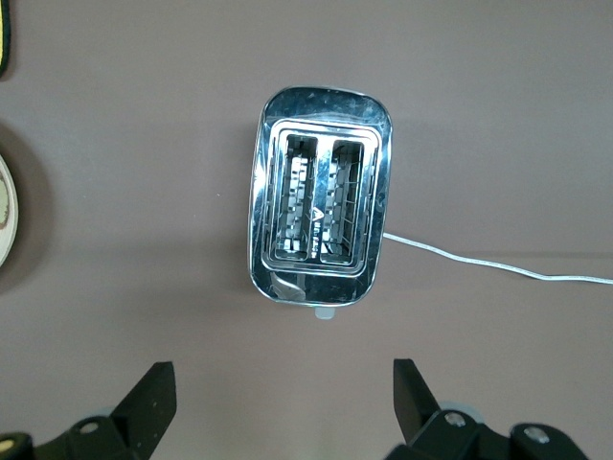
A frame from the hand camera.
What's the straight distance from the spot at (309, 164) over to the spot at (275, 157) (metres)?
0.047m or so.
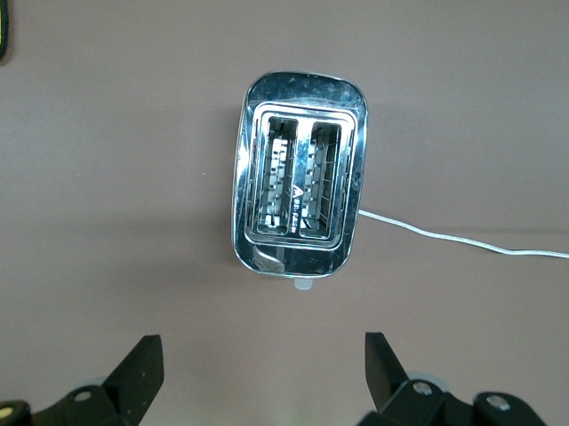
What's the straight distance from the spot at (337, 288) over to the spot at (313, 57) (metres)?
0.398m or so.
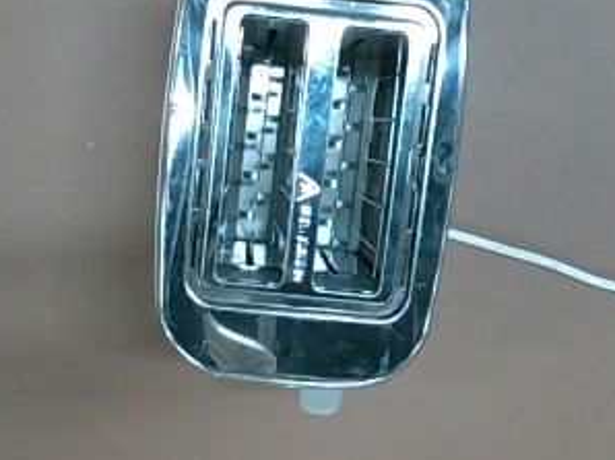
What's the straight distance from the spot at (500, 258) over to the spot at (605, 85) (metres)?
0.150m or so.
